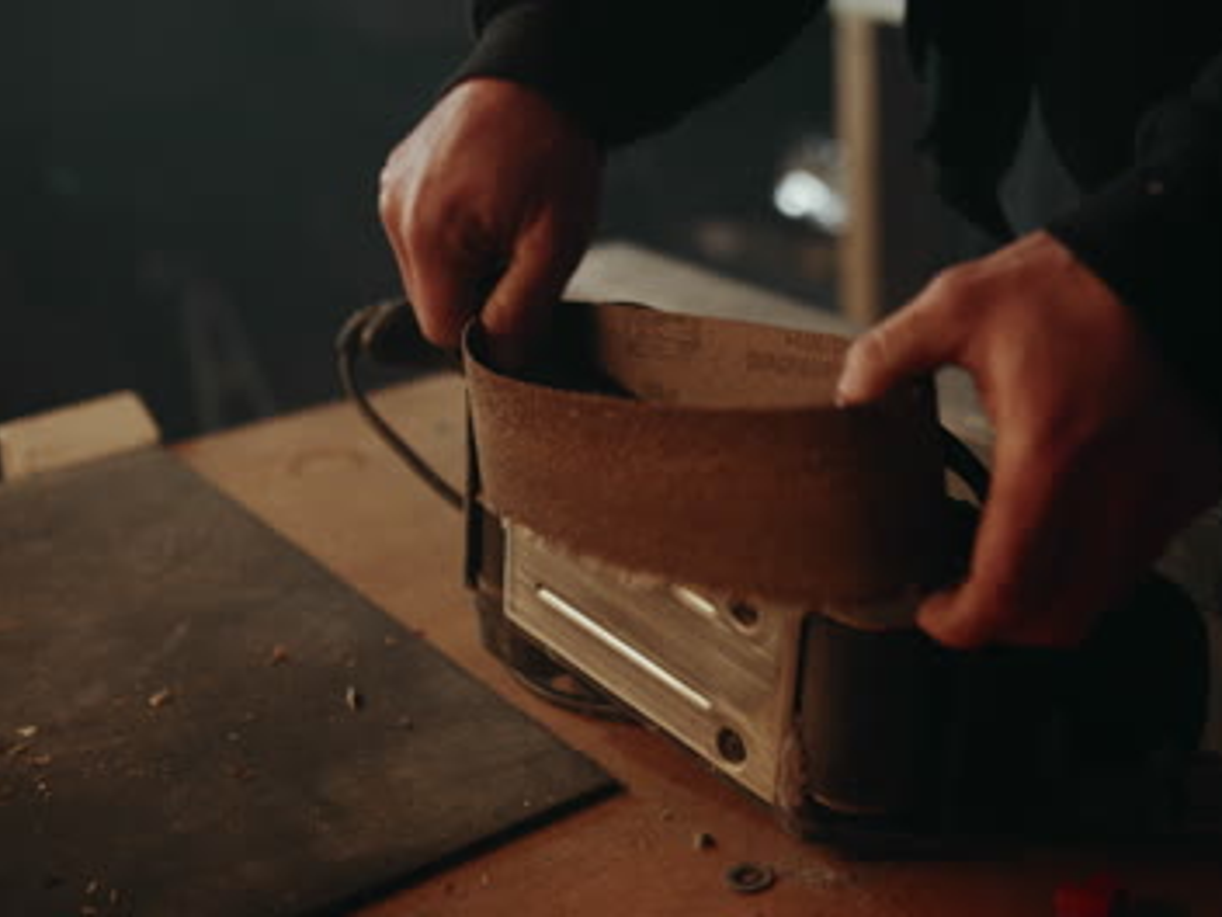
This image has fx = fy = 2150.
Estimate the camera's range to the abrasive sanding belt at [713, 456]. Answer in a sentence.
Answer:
By my estimate, the abrasive sanding belt at [713, 456] is 75.5 cm from the camera.
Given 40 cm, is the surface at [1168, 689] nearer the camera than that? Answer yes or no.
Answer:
No.
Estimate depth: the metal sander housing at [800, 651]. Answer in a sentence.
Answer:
The metal sander housing at [800, 651] lies at roughly 81.9 cm from the camera.
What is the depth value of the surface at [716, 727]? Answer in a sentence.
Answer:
By my estimate, the surface at [716, 727] is 87.4 cm from the camera.
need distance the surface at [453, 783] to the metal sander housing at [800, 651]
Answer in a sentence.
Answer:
The real-world distance between the surface at [453, 783] and the metal sander housing at [800, 651] is approximately 18.7 cm.
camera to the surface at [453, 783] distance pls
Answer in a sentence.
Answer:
The distance from the camera to the surface at [453, 783] comes out to 91.3 cm.
